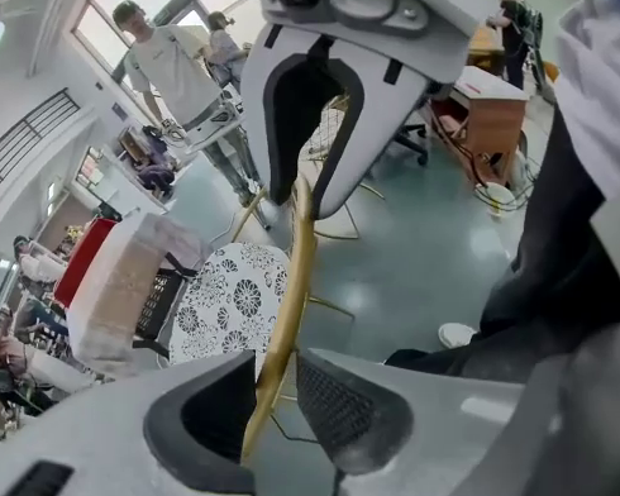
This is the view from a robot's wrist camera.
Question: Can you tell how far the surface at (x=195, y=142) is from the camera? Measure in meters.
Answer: 0.862

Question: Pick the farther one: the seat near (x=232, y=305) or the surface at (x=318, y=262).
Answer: surface at (x=318, y=262)

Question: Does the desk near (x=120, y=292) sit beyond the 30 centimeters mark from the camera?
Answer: yep

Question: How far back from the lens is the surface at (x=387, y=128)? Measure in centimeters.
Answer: 8.5

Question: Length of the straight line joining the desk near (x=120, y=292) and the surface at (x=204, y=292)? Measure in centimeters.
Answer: 34.2

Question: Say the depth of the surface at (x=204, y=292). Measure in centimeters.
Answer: 49.2

